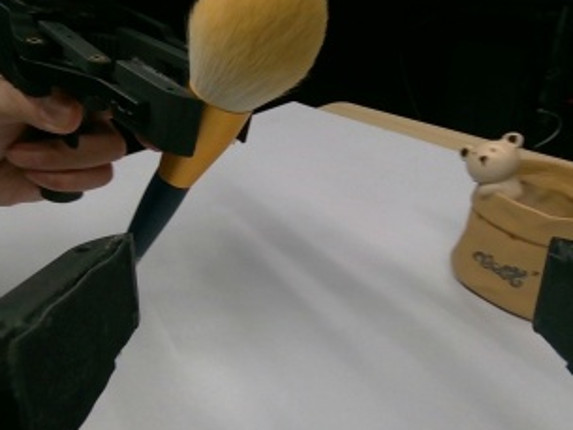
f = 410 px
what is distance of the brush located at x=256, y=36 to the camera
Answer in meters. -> 0.123
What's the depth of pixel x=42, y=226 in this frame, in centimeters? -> 41.5
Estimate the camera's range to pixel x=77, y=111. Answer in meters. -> 0.172
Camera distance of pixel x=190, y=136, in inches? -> 5.9
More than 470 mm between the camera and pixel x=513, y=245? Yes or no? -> no
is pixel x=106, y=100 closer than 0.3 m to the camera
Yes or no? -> yes
